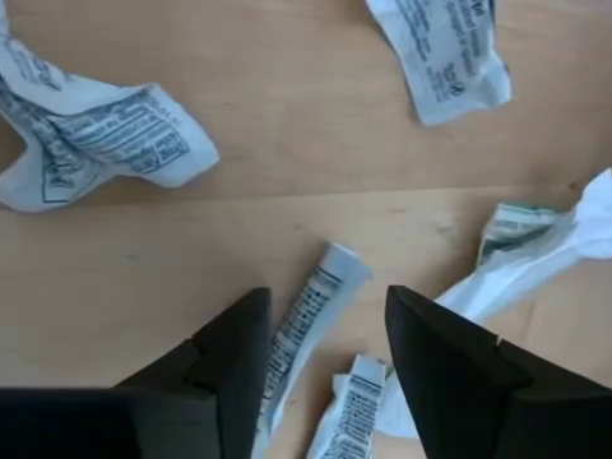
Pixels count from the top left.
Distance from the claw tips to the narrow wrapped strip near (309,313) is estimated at 0.3 in.
